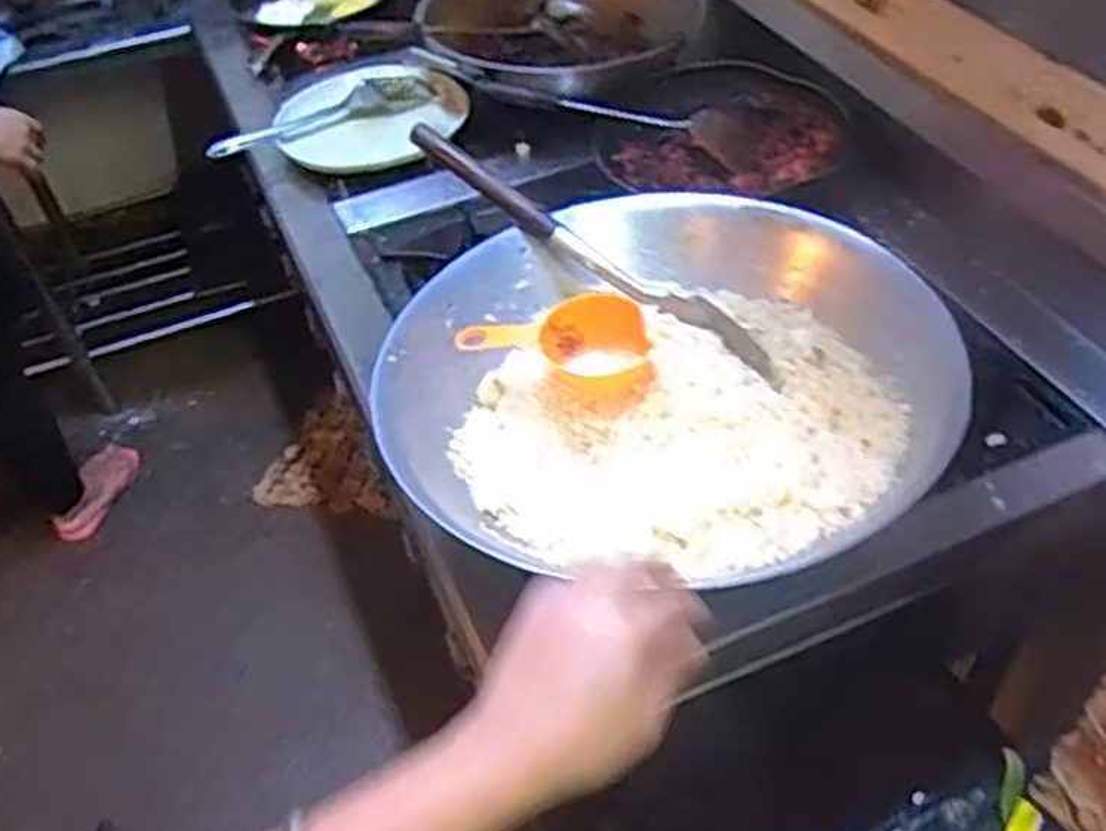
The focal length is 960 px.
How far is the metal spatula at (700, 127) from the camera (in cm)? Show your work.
Edges: (475, 77), (755, 165)
Real span ≈ 37.8 cm
Apparent span = √((755 − 475)² + (165 − 77)²) = 294 px
Depth = focal length × real span ÷ apparent span = 960 × 37.8 ÷ 294 = 123.4 cm
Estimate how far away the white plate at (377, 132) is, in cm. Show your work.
Edges: (275, 144), (470, 111)
Real span ≈ 27.9 cm
Apparent span = √((470 − 275)² + (144 − 111)²) = 198 px
Depth = focal length × real span ÷ apparent span = 960 × 27.9 ÷ 198 = 135.3 cm
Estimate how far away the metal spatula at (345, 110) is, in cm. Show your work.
Edges: (208, 147), (428, 86)
Real span ≈ 32.3 cm
Apparent span = √((428 − 208)² + (147 − 86)²) = 228 px
Depth = focal length × real span ÷ apparent span = 960 × 32.3 ÷ 228 = 136.0 cm
